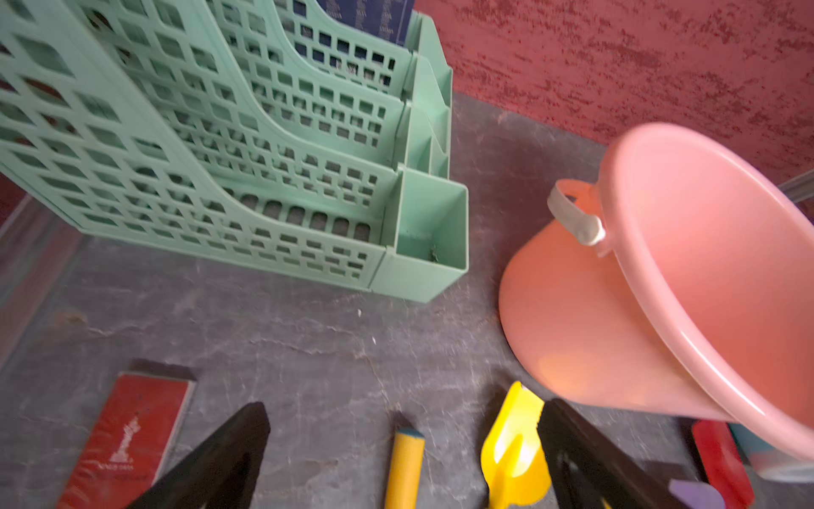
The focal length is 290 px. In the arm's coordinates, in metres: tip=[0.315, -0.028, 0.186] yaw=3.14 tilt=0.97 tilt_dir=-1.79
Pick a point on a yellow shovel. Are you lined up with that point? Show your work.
Yellow shovel: pixel (513, 460)
Where the gripper would land if lowered straight down: (343, 409)
Gap right in the image ~ 0.159 m
Gap up in the image ~ -0.040 m
Image right, in the arm's axes = (cos(yaw), sin(yaw)) = (cos(3.14), sin(3.14)) = (-1.000, 0.002)
Image up, in the arm's axes = (-sin(yaw), cos(yaw)) = (-0.002, -1.000)
Move = gap right * image right + gap up * image up = 0.159 * (-1.000, 0.002) + (-0.040) * (-0.002, -1.000) = (-0.159, 0.040) m
Goal = tip + move = (0.315, -0.028) + (-0.159, 0.040) = (0.156, 0.012) m
Distance to move = sqrt((-0.159)**2 + 0.040**2) = 0.164 m
Lined up (within 0.02 m)? 0.164 >= 0.02, so no
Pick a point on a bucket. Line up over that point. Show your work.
Bucket: pixel (657, 295)
Where the gripper would land if lowered straight down: (343, 409)
Gap right in the image ~ 0.134 m
Gap up in the image ~ 0.049 m
Image right, in the arm's axes = (cos(yaw), sin(yaw)) = (cos(3.14), sin(3.14)) = (-1.000, 0.002)
Image up, in the arm's axes = (-sin(yaw), cos(yaw)) = (-0.002, -1.000)
Move = gap right * image right + gap up * image up = 0.134 * (-1.000, 0.002) + 0.049 * (-0.002, -1.000) = (-0.134, -0.049) m
Goal = tip + move = (0.315, -0.028) + (-0.134, -0.049) = (0.181, -0.077) m
Distance to move = sqrt((-0.134)**2 + (-0.049)**2) = 0.143 m
Lined up already (within 0.02 m)? 0.143 >= 0.02, so no
